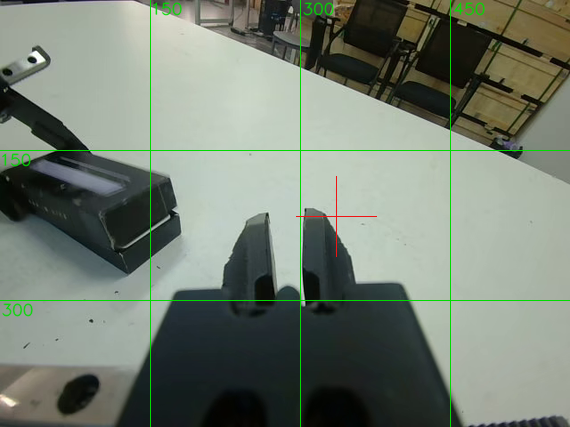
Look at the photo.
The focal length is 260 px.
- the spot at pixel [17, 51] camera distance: 14.7 inches
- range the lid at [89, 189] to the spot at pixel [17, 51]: 17.1 inches
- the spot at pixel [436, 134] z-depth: 19.6 inches
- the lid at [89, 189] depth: 6.4 inches
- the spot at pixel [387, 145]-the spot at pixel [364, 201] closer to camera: the spot at pixel [364, 201]
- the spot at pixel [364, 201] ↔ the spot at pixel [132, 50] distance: 19.3 inches
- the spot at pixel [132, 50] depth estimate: 18.1 inches
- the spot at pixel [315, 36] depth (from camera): 82.2 inches
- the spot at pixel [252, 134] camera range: 13.6 inches
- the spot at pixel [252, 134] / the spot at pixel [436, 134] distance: 14.2 inches
